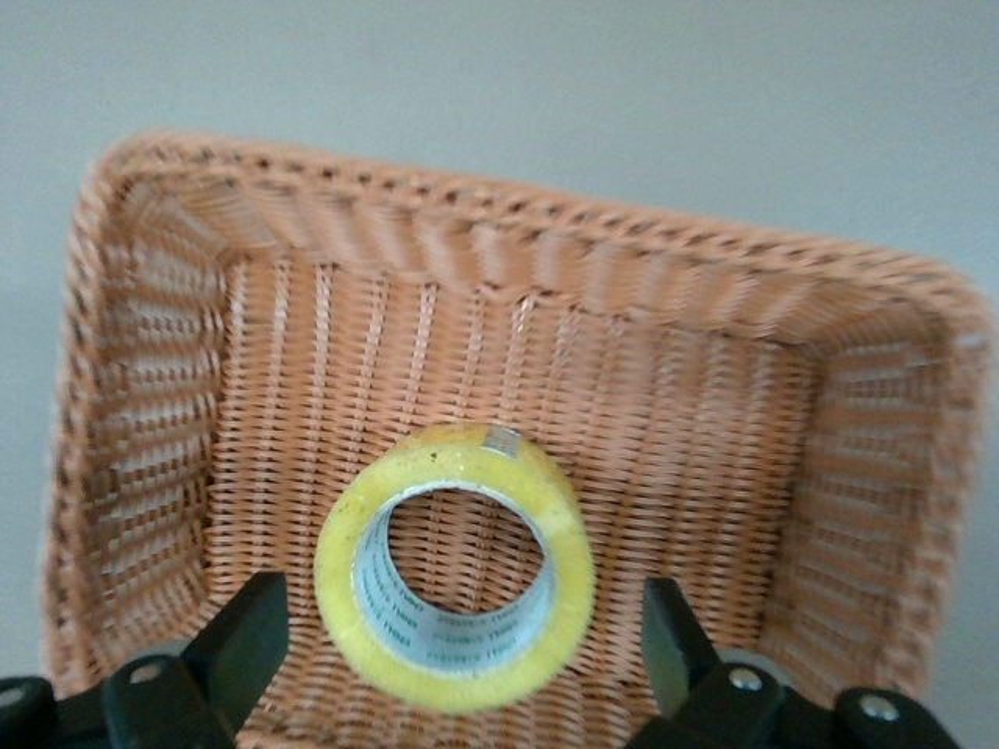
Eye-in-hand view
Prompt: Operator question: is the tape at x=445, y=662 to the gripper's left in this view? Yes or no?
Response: yes

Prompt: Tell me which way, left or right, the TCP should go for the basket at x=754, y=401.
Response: Right, judging by the image.

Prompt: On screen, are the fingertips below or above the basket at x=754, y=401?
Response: In the picture, the fingertips are below the basket at x=754, y=401.

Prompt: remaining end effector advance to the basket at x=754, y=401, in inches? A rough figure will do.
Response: The basket at x=754, y=401: 5 inches.

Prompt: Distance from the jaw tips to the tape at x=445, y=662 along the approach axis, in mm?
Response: 82 millimetres from the fingertips.

